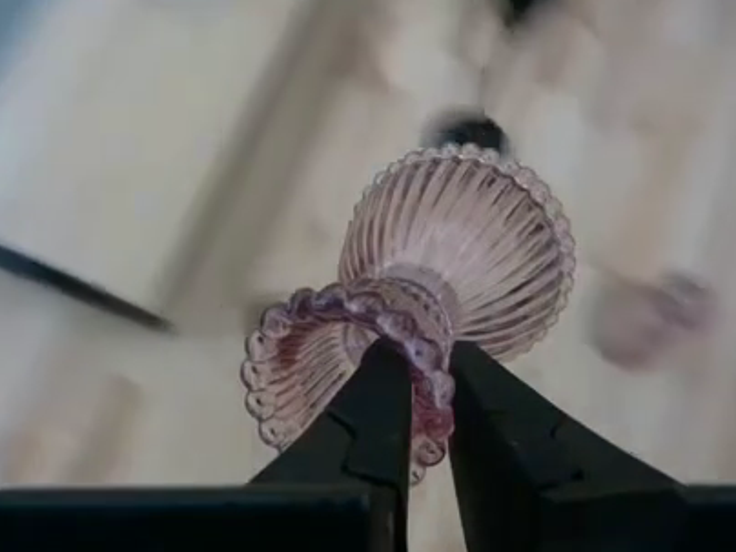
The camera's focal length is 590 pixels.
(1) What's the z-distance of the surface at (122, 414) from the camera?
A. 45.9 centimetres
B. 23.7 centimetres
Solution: A. 45.9 centimetres
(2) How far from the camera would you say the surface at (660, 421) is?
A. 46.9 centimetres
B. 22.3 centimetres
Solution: A. 46.9 centimetres
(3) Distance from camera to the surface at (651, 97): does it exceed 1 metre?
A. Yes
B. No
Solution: B. No
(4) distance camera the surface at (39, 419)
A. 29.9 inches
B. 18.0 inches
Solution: B. 18.0 inches
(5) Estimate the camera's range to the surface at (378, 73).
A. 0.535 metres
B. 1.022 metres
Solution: A. 0.535 metres
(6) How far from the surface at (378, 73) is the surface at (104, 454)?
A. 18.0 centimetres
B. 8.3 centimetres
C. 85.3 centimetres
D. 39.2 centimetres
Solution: D. 39.2 centimetres
